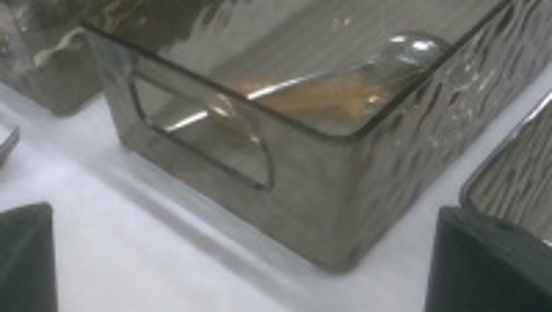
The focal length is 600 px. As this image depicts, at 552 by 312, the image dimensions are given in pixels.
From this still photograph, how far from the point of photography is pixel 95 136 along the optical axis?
0.331m

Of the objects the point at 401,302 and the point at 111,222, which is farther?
the point at 111,222

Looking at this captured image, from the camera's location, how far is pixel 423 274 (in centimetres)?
25.5

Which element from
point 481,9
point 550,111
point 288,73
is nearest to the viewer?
point 550,111

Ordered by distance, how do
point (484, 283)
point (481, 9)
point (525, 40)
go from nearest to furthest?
point (484, 283) < point (525, 40) < point (481, 9)

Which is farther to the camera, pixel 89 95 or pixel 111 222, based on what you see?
pixel 89 95

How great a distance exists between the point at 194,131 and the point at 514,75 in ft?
0.515

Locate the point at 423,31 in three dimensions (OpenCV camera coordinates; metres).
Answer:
(0.087, -0.074, 0.385)

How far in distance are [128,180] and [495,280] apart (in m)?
0.242

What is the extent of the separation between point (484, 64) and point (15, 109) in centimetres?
26.1

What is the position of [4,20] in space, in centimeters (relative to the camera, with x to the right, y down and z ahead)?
(-14.5, -7.3, 31.0)

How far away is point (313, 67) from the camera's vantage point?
1.194 ft

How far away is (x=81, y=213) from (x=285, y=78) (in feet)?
0.469

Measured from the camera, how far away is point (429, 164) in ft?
0.898

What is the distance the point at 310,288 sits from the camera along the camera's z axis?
0.251m

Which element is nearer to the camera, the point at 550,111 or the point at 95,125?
the point at 550,111

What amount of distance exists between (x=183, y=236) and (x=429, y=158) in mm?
113

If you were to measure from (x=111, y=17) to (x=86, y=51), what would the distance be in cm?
5.8

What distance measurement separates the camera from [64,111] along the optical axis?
1.133ft

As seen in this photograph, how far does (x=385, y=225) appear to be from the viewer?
0.868 feet

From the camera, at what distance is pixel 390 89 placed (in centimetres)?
32.8

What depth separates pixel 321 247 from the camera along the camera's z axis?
24.7 cm

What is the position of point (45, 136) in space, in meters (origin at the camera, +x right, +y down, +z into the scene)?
(-0.133, -0.011, 0.333)
